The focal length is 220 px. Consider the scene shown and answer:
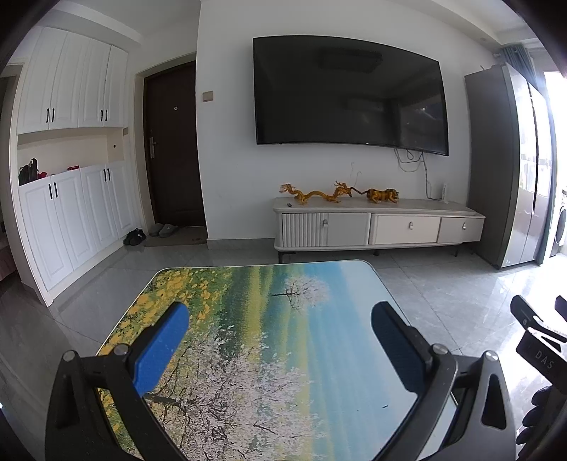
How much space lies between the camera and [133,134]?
1.840 metres

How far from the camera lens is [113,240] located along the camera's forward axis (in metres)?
1.797

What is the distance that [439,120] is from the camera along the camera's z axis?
1208 mm

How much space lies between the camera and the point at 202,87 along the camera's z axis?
1.323 metres

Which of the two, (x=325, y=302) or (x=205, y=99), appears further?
(x=205, y=99)

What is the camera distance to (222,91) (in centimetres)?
133.1

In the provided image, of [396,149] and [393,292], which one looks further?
[396,149]

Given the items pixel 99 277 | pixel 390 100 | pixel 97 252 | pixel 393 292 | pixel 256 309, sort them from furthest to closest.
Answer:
pixel 97 252 → pixel 99 277 → pixel 390 100 → pixel 393 292 → pixel 256 309

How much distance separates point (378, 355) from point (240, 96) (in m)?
1.688

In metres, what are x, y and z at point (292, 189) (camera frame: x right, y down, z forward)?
(0.079, -0.332, 1.437)

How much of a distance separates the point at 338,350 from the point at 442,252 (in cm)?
180.2

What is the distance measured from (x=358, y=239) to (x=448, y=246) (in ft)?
3.514

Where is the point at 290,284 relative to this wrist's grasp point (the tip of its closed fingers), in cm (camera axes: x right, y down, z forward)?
(2.3, 6.6, 34.8)

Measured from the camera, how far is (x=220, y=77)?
128.5 centimetres

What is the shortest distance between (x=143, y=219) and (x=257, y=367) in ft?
8.286

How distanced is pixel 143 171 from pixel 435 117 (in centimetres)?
300.5

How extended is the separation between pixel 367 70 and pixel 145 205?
8.565 feet

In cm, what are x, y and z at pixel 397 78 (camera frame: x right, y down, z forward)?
(88.8, -121.7, 112.8)

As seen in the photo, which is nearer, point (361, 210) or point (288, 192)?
point (361, 210)

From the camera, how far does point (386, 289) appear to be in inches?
16.79

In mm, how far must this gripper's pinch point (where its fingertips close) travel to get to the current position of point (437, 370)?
98

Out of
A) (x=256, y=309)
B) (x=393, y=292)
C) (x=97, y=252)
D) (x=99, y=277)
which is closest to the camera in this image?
(x=256, y=309)

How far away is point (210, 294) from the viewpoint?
45.5cm

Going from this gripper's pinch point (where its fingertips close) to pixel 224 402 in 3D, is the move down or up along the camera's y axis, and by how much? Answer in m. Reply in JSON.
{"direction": "down", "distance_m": 0.179}

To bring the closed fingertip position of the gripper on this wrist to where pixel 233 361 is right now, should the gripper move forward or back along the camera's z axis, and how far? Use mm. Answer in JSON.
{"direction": "forward", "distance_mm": 158}

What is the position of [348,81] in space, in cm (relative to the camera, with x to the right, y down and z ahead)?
(47.9, -111.3, 119.1)

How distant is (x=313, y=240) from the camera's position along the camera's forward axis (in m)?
1.407
